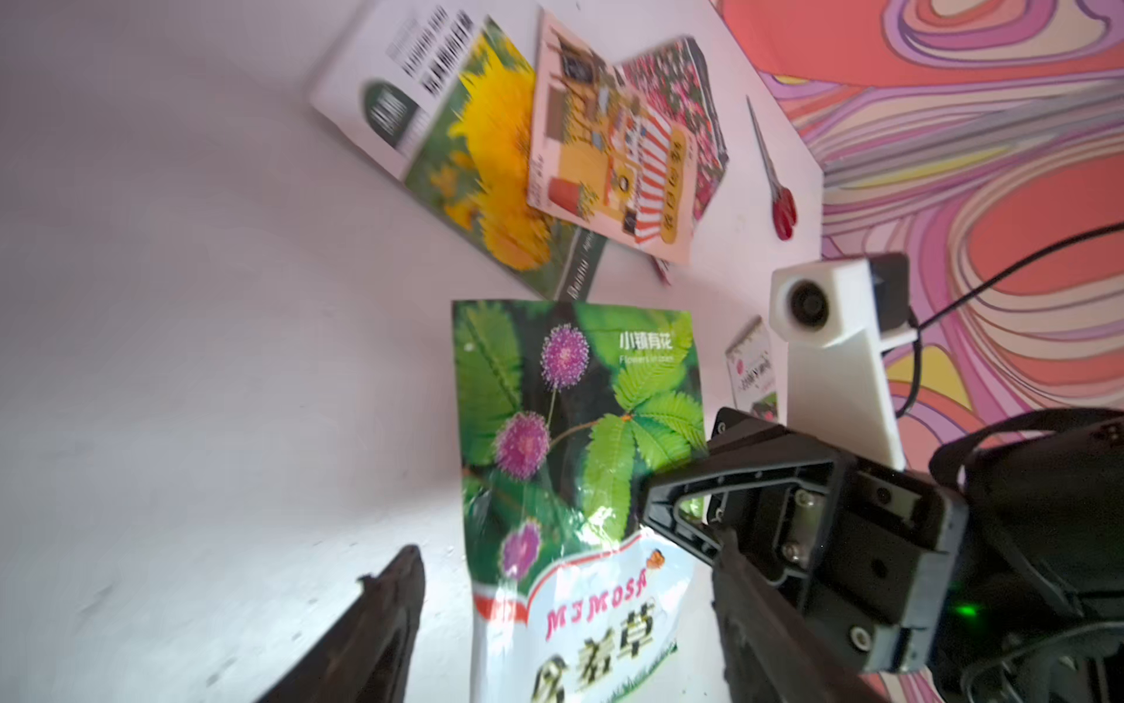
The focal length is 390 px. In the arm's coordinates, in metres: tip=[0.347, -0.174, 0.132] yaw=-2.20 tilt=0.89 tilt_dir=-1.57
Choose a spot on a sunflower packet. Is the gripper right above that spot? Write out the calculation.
Sunflower packet: at (423, 89)
Where the gripper would land: (498, 531)
Gap right in the image ~ 0.019 m (as if seen from straight overhead; perspective puts the point's pixel left of the landing spot)
Gap up in the image ~ 0.169 m
Image right, in the arm's axes = (cos(yaw), sin(yaw)) = (cos(-2.20), sin(-2.20)) = (-0.589, -0.808)
Image up, in the arm's axes = (-sin(yaw), cos(yaw)) = (0.808, -0.589)
Move = gap right * image right + gap up * image up = 0.019 * (-0.589, -0.808) + 0.169 * (0.808, -0.589) = (0.125, -0.115) m
Target = tip + move = (0.347, -0.174) + (0.125, -0.115) = (0.472, -0.289) m
Length of the move = sqrt(0.125**2 + (-0.115)**2) = 0.170 m
Lined up (within 0.02 m)? 0.170 >= 0.02, so no
